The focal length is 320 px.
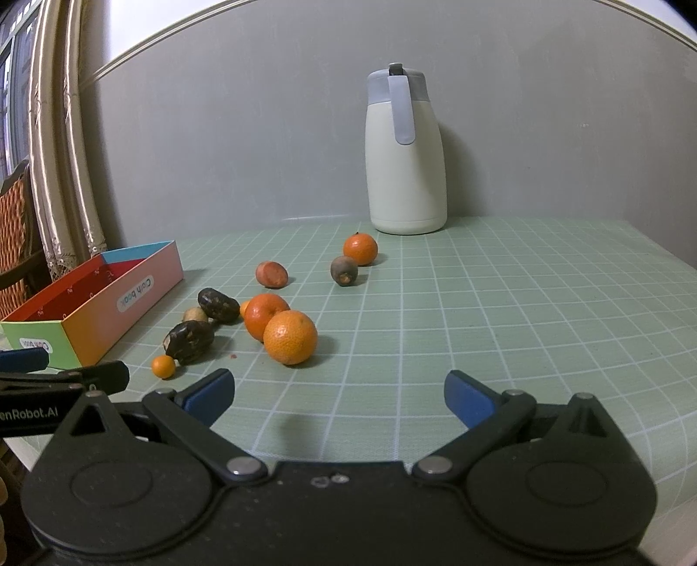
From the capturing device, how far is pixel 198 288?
15.58 inches

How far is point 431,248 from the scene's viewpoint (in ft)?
1.399

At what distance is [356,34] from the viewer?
467 millimetres

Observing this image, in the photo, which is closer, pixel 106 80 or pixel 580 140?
pixel 580 140

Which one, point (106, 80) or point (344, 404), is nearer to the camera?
point (344, 404)

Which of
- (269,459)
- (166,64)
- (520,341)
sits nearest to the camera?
(269,459)

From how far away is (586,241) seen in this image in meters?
0.394

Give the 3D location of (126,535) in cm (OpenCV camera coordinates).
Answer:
(-3.3, 3.7, 3.1)

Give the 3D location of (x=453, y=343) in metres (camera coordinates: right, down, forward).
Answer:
(0.085, 0.036, 0.232)

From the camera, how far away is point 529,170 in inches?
20.02

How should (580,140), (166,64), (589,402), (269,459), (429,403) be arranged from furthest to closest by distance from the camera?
(166,64)
(580,140)
(429,403)
(269,459)
(589,402)

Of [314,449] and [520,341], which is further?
[520,341]

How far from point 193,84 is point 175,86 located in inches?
2.15

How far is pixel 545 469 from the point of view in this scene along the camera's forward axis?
48 millimetres

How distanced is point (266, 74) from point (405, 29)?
0.951 ft

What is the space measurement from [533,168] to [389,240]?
0.339m

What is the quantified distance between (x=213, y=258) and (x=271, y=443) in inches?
16.06

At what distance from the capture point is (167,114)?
60.0cm

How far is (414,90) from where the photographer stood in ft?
1.298

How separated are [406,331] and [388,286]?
0.088 metres

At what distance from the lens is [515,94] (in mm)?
452

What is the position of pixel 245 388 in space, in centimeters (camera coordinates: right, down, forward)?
(-6.6, 6.5, 21.2)

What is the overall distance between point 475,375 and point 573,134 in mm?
578
